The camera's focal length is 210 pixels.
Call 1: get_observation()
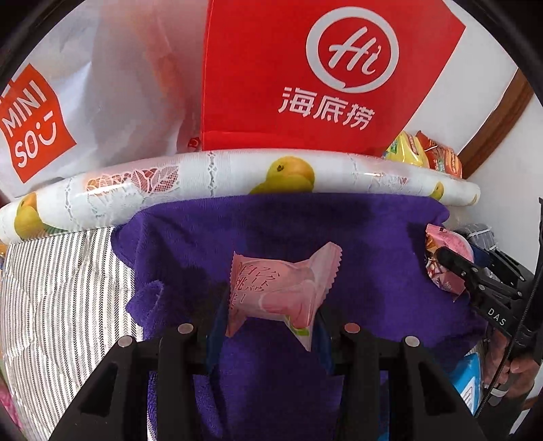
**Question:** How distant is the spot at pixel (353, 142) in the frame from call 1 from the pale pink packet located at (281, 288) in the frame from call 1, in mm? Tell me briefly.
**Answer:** Best guess: 179mm.

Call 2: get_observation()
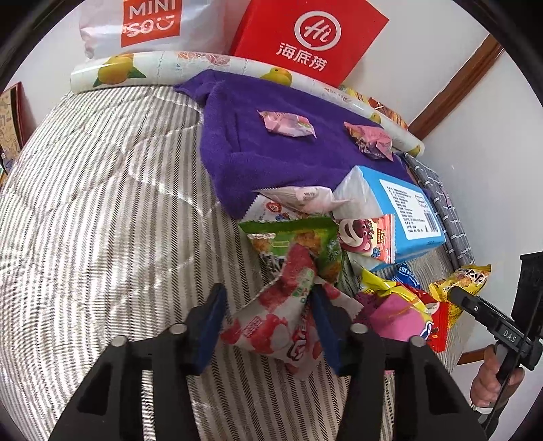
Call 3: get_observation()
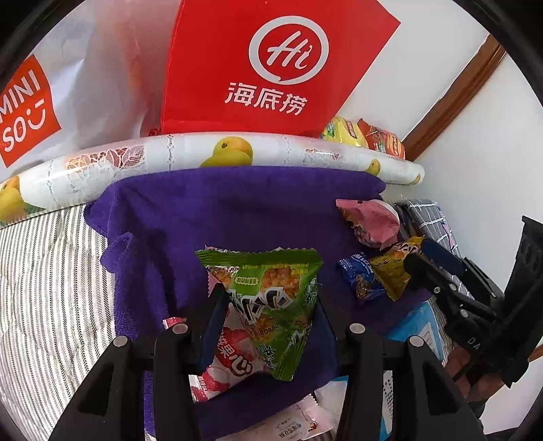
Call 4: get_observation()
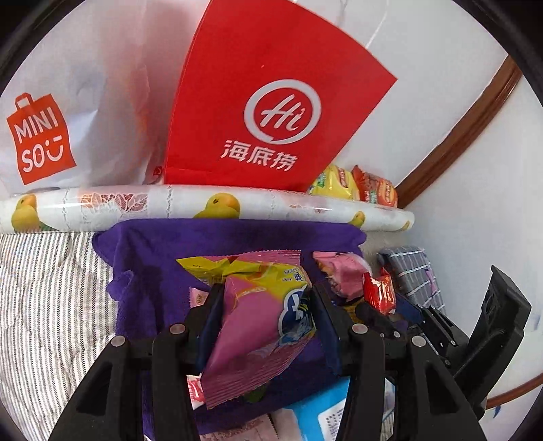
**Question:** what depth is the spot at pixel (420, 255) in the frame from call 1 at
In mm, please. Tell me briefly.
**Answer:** Depth: 202mm.

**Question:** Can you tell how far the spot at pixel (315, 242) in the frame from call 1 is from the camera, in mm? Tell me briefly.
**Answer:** Close to 180mm.

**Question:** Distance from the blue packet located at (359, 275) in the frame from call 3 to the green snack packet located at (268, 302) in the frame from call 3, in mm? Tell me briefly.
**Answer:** Around 159mm, point to point.

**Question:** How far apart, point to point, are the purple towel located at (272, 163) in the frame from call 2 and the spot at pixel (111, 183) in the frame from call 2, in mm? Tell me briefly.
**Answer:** They're about 134mm apart.

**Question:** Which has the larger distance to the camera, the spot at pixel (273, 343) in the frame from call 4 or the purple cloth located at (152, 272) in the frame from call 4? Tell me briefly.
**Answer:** My answer is the purple cloth located at (152, 272) in the frame from call 4.

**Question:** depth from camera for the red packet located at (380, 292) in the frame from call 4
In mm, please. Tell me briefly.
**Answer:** The red packet located at (380, 292) in the frame from call 4 sits about 168mm away.

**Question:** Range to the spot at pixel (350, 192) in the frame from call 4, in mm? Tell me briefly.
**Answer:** About 410mm from the camera.

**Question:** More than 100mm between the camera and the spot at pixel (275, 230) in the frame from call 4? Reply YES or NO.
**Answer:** YES

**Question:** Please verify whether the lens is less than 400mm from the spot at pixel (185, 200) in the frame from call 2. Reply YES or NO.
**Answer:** YES

